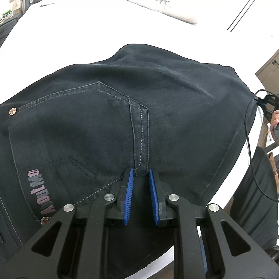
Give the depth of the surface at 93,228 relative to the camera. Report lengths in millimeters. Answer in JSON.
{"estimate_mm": 51}
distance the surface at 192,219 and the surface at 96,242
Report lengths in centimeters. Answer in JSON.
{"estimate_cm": 4.7}
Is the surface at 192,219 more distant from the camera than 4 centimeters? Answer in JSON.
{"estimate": true}
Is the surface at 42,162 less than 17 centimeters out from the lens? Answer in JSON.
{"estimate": true}
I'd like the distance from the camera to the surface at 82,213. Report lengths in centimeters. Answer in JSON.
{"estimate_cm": 6.3}
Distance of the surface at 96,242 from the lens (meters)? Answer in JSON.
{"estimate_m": 0.042}
